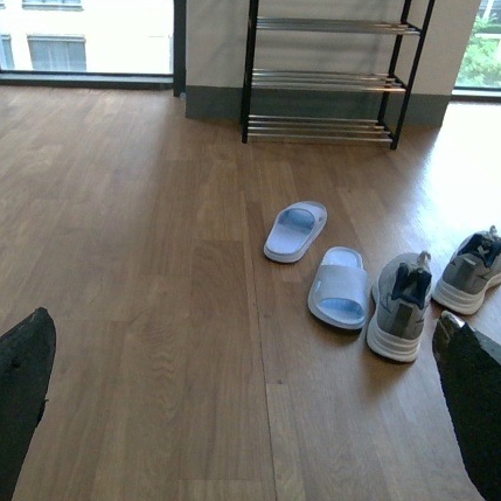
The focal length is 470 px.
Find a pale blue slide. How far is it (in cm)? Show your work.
Position in the image: (339, 286)
Endpoints: (313, 282), (368, 293)
Size in the image = √((368 - 313)² + (293 - 282)²) = 56 px
Actual size ≈ 9.8 cm
Distance = focal length × actual size / size in the image = 470 × 9.8 / 56 = 82.2 cm
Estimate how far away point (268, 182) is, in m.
1.247
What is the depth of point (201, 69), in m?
1.554
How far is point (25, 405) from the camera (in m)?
0.086
